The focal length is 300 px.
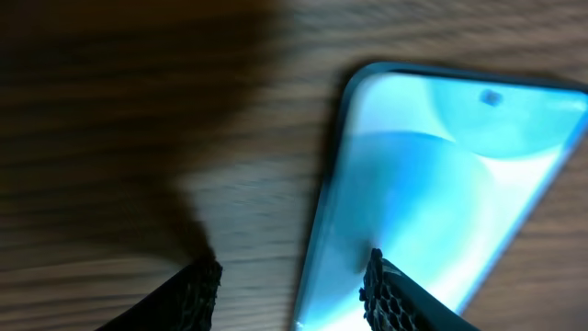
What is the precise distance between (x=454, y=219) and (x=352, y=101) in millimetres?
59

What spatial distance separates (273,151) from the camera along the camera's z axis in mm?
80

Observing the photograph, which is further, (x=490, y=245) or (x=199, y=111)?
(x=490, y=245)

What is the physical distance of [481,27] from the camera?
74mm

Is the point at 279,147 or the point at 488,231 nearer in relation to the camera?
the point at 279,147

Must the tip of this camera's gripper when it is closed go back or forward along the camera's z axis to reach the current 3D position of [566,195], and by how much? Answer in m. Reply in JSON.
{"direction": "forward", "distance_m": 0.021}

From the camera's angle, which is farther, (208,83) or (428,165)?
(428,165)

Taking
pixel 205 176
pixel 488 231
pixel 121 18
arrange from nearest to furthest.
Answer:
pixel 121 18 < pixel 205 176 < pixel 488 231

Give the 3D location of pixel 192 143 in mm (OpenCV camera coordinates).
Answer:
(-25, -6, 74)

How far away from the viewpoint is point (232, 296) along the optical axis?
0.107m

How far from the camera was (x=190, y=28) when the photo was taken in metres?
0.061

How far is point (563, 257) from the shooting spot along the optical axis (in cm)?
14.1

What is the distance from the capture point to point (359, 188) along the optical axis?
0.088m

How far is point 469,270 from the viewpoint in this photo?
12.0cm

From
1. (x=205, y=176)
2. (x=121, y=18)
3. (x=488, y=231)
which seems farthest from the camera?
(x=488, y=231)

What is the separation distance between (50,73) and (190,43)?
0.094 ft

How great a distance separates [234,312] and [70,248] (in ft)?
0.194

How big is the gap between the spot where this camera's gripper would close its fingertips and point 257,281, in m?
0.018

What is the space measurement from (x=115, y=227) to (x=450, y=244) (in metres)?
0.110

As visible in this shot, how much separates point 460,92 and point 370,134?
26 mm

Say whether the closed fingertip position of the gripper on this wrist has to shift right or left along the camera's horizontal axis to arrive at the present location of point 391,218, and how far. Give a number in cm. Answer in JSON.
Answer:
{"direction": "right", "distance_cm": 3.2}

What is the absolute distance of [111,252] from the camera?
0.086 m

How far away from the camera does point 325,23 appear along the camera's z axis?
0.217 feet

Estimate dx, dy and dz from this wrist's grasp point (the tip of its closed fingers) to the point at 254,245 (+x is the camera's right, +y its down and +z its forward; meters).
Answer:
(-0.012, -0.008, 0.001)

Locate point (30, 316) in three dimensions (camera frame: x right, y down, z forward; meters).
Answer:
(-0.083, 0.047, 0.093)

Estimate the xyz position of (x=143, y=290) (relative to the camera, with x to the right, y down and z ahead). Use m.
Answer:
(-0.050, 0.041, 0.097)
